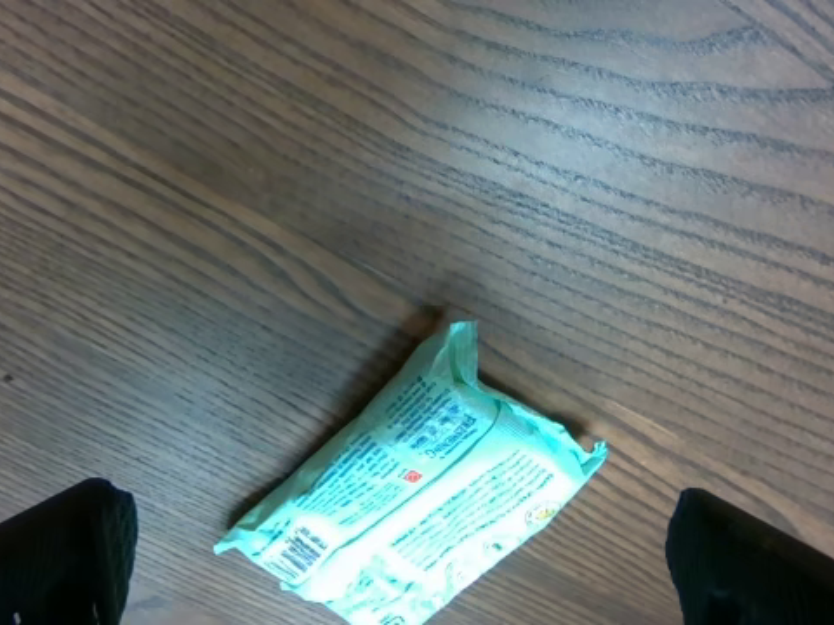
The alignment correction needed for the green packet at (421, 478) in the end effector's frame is 1 cm to the right and 6 cm down.
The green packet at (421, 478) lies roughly 9 cm from the fingertips.
